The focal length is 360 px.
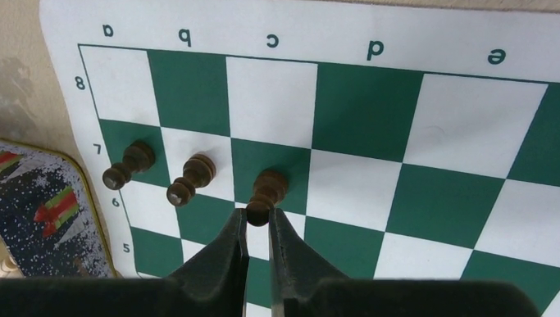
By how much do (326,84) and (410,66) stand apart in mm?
30

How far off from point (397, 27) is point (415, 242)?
0.093 meters

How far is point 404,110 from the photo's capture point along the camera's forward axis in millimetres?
135

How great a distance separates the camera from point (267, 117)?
152 mm

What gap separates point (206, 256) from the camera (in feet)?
0.295

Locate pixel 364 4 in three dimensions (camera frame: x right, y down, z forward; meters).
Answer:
(0.028, -0.051, 0.122)

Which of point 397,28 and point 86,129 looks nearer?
point 397,28

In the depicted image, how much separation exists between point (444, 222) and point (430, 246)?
15 millimetres

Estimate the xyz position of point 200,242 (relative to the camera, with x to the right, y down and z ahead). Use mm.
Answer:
(-47, 50, 205)

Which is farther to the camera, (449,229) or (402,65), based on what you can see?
(449,229)

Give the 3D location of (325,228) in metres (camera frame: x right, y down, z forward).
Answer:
(0.022, 0.034, 0.172)

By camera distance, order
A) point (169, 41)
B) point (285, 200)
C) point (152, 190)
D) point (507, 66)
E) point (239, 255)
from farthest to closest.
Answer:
1. point (152, 190)
2. point (285, 200)
3. point (169, 41)
4. point (507, 66)
5. point (239, 255)

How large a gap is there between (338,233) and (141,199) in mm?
113

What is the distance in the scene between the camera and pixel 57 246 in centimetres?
19.5

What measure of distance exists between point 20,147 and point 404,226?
22.0 centimetres

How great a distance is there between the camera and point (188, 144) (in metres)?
0.171

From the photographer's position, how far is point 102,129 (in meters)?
0.183

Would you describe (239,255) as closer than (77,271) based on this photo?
Yes

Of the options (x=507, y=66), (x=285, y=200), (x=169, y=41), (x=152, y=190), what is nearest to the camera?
(x=507, y=66)

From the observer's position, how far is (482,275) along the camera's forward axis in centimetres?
16.0

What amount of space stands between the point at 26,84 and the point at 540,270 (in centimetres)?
26.2

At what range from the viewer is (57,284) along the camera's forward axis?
0.106 ft

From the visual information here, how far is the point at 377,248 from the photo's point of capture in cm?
16.9
